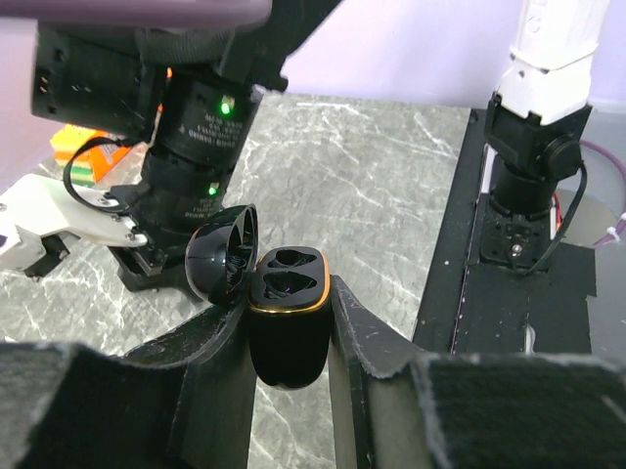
[request] What's the camera's distance to the black charging case near (286,327)?
(1) 10.5 cm (2) 6.5 cm
[reply] (1)
[request] What's the range from the camera to point (198,237)?
(1) 32.2 cm (2) 14.9 cm (3) 21.9 cm (4) 10.2 cm
[reply] (4)
[request] Need to know if point (345,199) is further from the camera than point (108,315).
(1) No (2) Yes
[reply] (2)
[request] How far is it from the black charging case near (286,327) over to point (454,262)?
(1) 37.4 cm (2) 10.1 cm (3) 19.4 cm (4) 71.9 cm
[reply] (1)
